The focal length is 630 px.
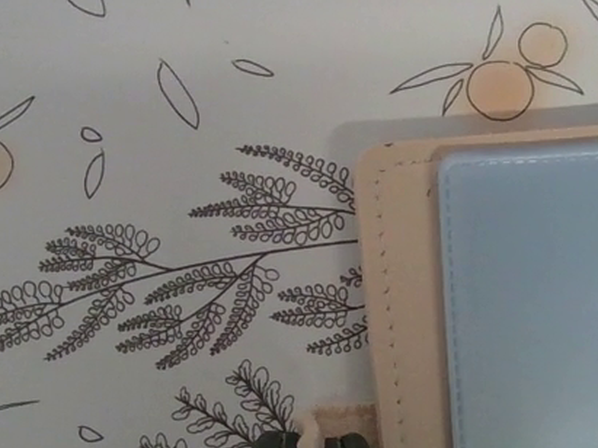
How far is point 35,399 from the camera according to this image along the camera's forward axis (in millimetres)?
105

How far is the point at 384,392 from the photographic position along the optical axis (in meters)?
0.101

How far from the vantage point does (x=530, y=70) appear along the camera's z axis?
0.357 feet

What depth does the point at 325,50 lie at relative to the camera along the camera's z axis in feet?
0.358

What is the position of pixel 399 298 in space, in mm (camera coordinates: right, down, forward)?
(16, 12, 102)

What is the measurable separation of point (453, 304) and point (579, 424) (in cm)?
2.7

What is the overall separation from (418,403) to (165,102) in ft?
0.215

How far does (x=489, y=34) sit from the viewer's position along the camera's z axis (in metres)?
0.109

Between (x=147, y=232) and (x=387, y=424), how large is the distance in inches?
2.00

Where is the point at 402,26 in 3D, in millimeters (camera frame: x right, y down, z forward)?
(18, -34, 109)

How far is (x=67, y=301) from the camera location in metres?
0.106

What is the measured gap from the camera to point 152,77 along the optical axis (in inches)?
4.29

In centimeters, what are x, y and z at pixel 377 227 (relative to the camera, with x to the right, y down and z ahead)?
(1.3, 0.1, 10.4)

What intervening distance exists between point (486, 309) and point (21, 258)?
78 mm

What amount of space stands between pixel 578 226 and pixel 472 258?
0.70 inches

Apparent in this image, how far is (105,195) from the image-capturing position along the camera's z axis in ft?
0.352

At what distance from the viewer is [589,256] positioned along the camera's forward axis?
10.0 centimetres
